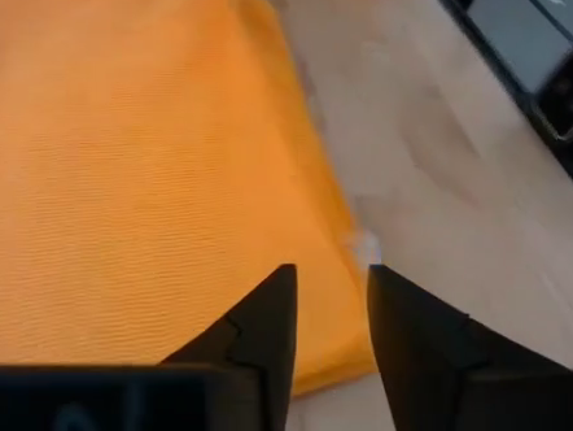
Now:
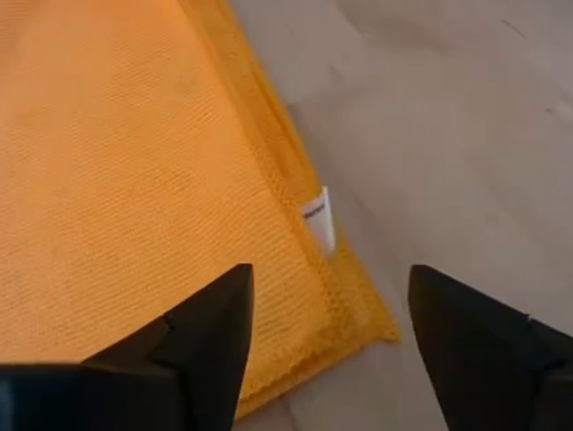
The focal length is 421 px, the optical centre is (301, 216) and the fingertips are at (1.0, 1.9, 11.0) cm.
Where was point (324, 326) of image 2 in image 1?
[359, 337]
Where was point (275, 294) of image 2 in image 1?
[318, 305]
